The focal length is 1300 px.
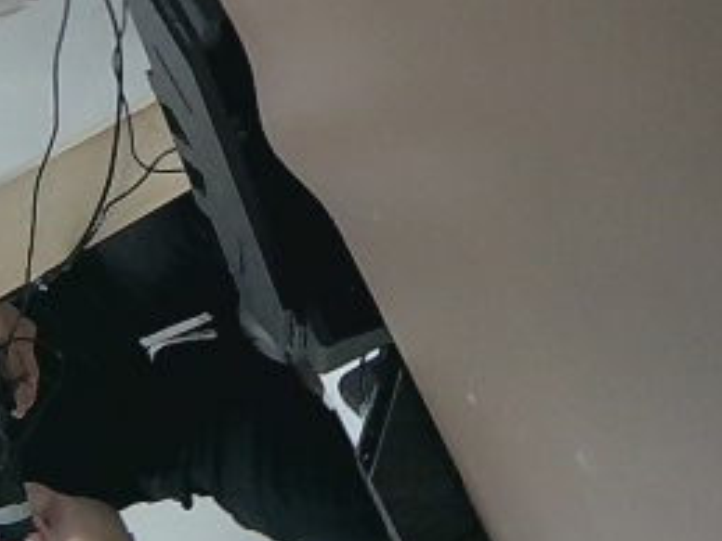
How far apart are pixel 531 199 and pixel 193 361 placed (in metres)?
1.331

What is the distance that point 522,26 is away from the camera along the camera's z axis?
410 millimetres

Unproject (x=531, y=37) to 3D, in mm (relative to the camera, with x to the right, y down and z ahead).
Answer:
(54, -74, 411)

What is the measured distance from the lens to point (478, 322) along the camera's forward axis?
0.593m

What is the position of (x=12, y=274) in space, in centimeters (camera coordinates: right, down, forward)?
(-33.4, 0.4, 123.8)

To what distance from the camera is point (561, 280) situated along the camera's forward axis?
49.1cm

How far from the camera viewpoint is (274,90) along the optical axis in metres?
0.662

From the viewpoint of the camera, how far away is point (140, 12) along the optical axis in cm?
75.7

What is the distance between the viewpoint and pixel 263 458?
167.2cm

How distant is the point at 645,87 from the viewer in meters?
0.370

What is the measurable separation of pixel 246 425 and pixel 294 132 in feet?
3.547

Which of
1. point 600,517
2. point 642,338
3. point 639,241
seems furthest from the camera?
point 600,517

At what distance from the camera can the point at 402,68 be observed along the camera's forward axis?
1.679ft

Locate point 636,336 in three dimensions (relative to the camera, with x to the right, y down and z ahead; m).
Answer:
(0.097, 0.023, 0.461)

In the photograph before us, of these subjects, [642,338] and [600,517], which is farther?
[600,517]

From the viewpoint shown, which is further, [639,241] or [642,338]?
[642,338]

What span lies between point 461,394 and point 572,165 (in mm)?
259

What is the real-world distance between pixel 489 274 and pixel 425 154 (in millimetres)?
58

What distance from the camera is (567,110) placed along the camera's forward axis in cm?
41.8

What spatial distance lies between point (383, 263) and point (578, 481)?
0.499 feet

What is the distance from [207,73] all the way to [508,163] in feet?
0.880

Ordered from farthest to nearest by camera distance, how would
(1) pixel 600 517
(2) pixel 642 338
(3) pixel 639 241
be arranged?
(1) pixel 600 517 > (2) pixel 642 338 > (3) pixel 639 241
